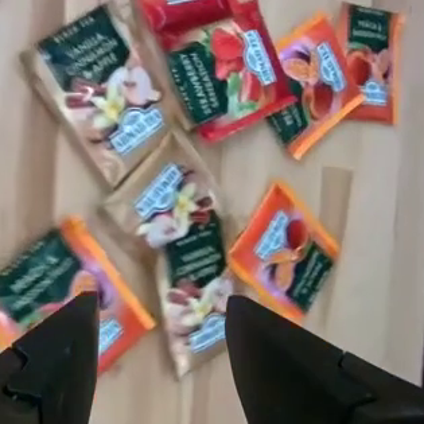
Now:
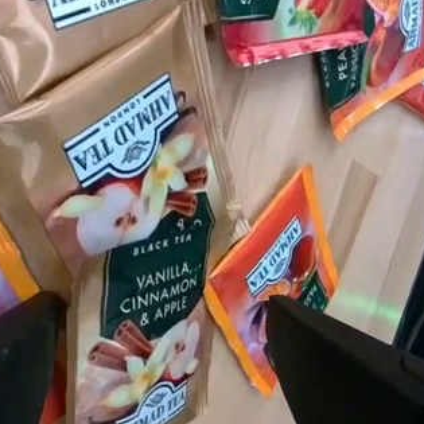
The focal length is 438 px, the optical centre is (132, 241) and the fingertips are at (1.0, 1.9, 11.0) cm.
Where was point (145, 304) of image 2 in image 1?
[190, 270]
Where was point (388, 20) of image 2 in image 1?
[312, 82]
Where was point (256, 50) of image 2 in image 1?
[221, 131]
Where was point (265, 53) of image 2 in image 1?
[228, 130]
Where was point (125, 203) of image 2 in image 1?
[167, 223]
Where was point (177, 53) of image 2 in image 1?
[175, 149]
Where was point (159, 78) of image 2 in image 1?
[167, 164]
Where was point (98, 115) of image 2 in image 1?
[143, 188]
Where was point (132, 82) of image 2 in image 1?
[156, 170]
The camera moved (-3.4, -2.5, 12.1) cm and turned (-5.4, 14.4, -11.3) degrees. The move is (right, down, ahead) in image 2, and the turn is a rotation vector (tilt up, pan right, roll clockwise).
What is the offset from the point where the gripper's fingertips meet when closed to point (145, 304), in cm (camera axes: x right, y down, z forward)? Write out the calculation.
Match in image 1: (190, 270)
Lens distortion: small
Corrected for the turn = (190, 270) rotated by (5.4, -14.4, 11.3) degrees = (77, 229)
Parallax in y = 229 − 304 = -75 px
Pixels from centre = 229 − 241 = -12 px
Depth = (focal length × move down − pixels from centre × move ahead) / parallax = (438 × (-2.5) − (-12) × 12.1) / (-75) = (-1095 − (-145.2)) / (-75) = -949.8 / (-75) = 12.7 cm
Right of the camera = (x − centre x) × depth / focal length = (145 − 132) × 12.7 / 438 = 0.4 cm
Down from the camera = (y − centre y) × depth / focal length = (304 − 241) × 12.7 / 438 = 1.8 cm
From the fingertips = (right, down, depth) − fingertips = (0.4, 1.8, 12.7) − (1.0, 1.9, 11.0) = (-0.6, -0.1, 1.7) cm
Would closing now pinch that exact spot? no
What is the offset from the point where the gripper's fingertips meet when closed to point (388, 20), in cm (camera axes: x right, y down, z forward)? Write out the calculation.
Match in image 1: (312, 82)
Lens distortion: small
Corrected for the turn = (312, 82) rotated by (5.4, -14.4, 11.3) degrees = (227, 75)
Parallax in x = 227 − 388 = -161 px
Pixels from centre = 227 − 132 = 95 px
Depth = (focal length × move right − pixels from centre × move ahead) / parallax = (438 × (-3.4) − 95 × 12.1) / (-161) = (-1489.2 − 1149.5) / (-161) = -2638.7 / (-161) = 16.4 cm
Right of the camera ≈ 9.7 cm
Down from the camera ≈ -8.4 cm
From the fingertips = (right, down, depth) − fingertips = (9.7, -8.4, 16.4) − (1.0, 1.9, 11.0) = (8.7, -10.3, 5.4) cm
Would closing now pinch that exact spot? no
